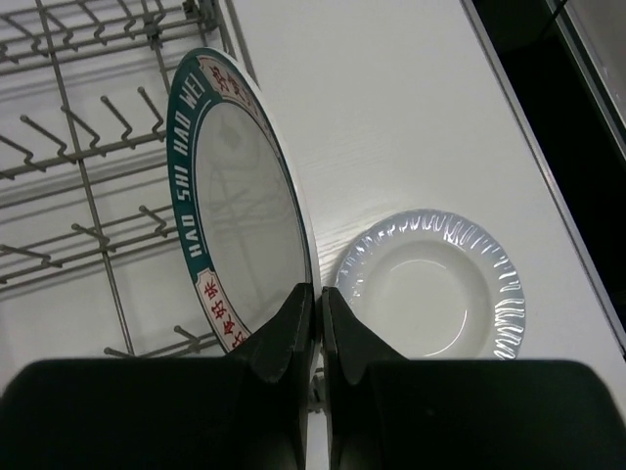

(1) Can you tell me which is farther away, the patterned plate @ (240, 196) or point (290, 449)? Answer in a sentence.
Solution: Between the patterned plate @ (240, 196) and point (290, 449), the object deeper in the scene is the patterned plate @ (240, 196).
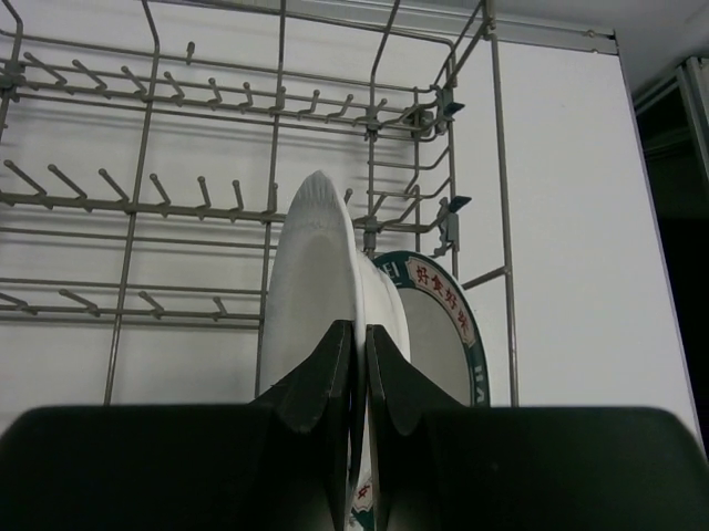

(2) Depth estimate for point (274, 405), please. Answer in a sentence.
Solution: Relative to the camera, point (274, 405) sits at a depth of 77 mm.
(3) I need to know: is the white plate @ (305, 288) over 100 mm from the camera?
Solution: Yes
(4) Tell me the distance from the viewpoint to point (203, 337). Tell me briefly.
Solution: The camera's distance to point (203, 337) comes out to 369 mm.
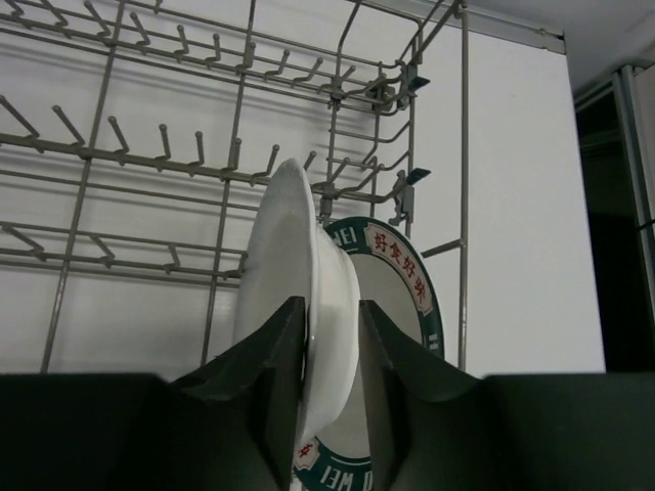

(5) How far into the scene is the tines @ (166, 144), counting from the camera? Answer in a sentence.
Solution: From where the picture was taken, the tines @ (166, 144) are about 330 mm away.
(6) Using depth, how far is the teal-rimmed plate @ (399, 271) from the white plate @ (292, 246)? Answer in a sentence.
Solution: The vector from the teal-rimmed plate @ (399, 271) to the white plate @ (292, 246) has a length of 69 mm.
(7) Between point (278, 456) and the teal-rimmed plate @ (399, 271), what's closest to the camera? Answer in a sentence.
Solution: Between point (278, 456) and the teal-rimmed plate @ (399, 271), the one that comes first in depth is point (278, 456).
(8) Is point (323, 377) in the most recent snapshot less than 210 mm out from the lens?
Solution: Yes
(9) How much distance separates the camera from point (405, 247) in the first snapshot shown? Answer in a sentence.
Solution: The range from the camera to point (405, 247) in the first snapshot shown is 370 mm.
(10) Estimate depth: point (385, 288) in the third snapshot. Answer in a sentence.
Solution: From where the picture was taken, point (385, 288) in the third snapshot is about 253 mm away.
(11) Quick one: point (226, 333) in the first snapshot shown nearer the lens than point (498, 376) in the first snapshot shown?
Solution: No
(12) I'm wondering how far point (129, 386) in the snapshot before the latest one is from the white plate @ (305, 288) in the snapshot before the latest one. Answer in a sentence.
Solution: The estimated distance from point (129, 386) in the snapshot before the latest one to the white plate @ (305, 288) in the snapshot before the latest one is 219 mm.
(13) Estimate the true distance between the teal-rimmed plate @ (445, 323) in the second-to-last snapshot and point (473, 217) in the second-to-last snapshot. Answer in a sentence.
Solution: The real-world distance between the teal-rimmed plate @ (445, 323) in the second-to-last snapshot and point (473, 217) in the second-to-last snapshot is approximately 218 mm.
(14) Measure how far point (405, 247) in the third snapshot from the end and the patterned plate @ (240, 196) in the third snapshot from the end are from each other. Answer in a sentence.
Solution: Going straight from point (405, 247) in the third snapshot from the end to the patterned plate @ (240, 196) in the third snapshot from the end covers 207 mm.
